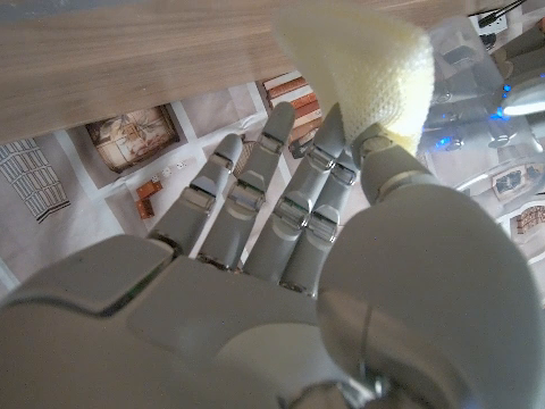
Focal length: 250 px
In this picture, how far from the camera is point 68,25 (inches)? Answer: Around 9.1 in
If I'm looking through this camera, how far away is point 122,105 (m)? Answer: Around 0.414 m
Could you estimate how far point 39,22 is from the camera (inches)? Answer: Around 8.6 in
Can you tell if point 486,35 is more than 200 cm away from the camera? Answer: No
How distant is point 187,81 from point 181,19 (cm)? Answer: Around 14.8 cm
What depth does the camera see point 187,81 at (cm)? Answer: Around 41.4 cm
